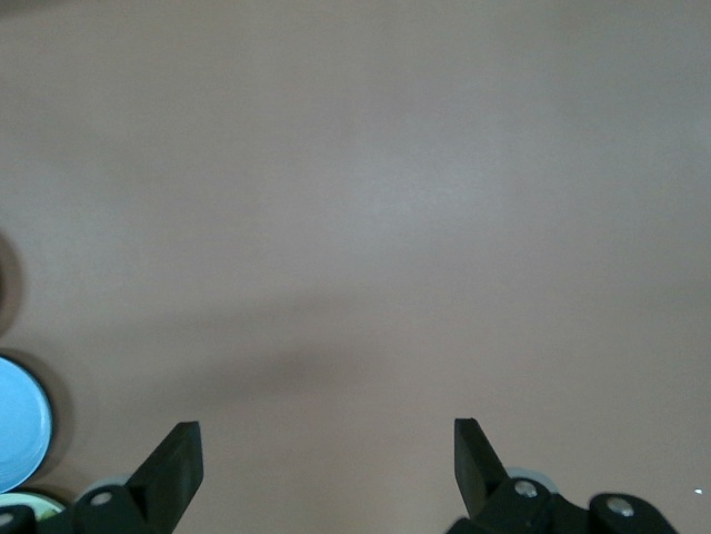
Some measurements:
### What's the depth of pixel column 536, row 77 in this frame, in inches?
22.3 in, roughly.

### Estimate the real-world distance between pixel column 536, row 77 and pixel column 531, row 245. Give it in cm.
Just about 22.3 cm.

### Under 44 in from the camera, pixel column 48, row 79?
yes

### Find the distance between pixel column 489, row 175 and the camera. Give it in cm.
I'd say 57.7 cm.

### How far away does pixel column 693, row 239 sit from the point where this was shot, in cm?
58.7 cm, roughly.

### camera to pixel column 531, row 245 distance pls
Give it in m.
About 0.585 m.

